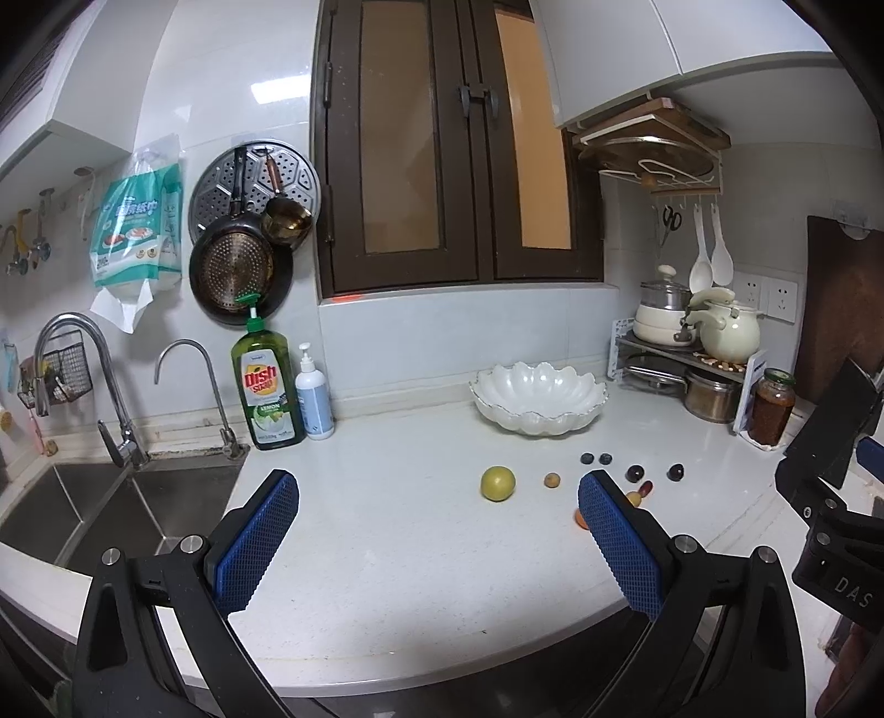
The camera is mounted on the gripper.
distance from camera to the green bottle? Report lengths in cm. Leave out the unit.
54.7
Width of the yellow-green fruit located at (498, 482) please. Report lengths in cm. Leave out the unit.
4.7
Does the yellow-green fruit located at (498, 482) or the white scalloped bowl sit farther from the camera?
white scalloped bowl
